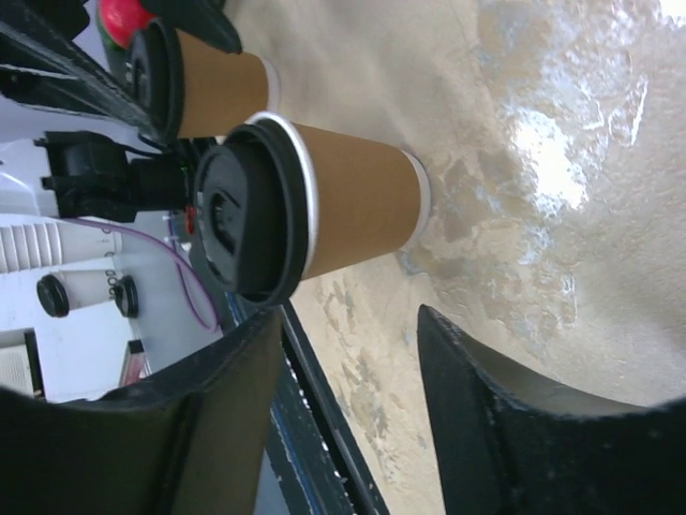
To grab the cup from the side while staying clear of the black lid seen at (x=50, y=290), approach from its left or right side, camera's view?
right
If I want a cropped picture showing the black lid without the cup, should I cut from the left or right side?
right
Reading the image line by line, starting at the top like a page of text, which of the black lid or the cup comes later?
the black lid
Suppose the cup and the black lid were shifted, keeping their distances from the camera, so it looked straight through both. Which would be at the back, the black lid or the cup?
the black lid
